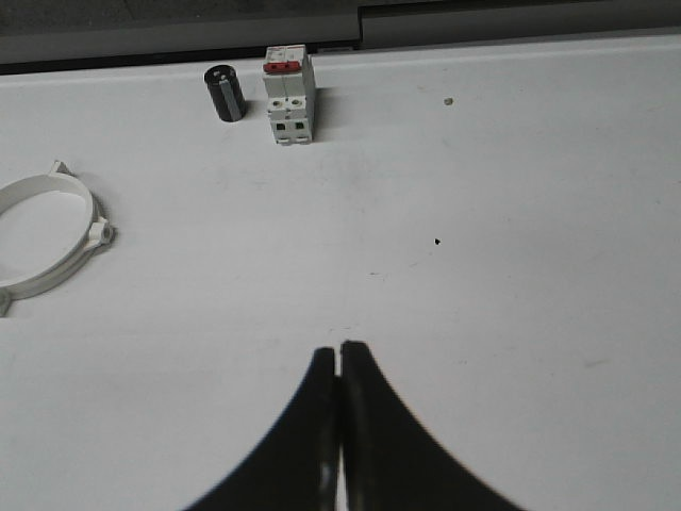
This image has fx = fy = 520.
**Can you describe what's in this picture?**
A dark gripper points over a white surface that holds a white ring-shaped part, a small black cylinder and a white circuit breaker with a red switch.

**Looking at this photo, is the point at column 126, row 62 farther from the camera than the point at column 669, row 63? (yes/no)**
Yes.

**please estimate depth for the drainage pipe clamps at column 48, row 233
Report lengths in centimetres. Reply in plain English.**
The drainage pipe clamps at column 48, row 233 sits about 46.1 centimetres away.

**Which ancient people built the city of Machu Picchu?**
The Inca

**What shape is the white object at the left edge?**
A round ring with small lugs

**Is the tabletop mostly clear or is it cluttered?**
The tabletop is mostly clear.

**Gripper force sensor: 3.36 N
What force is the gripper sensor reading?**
The gripper force sensor reads 3.36 N.

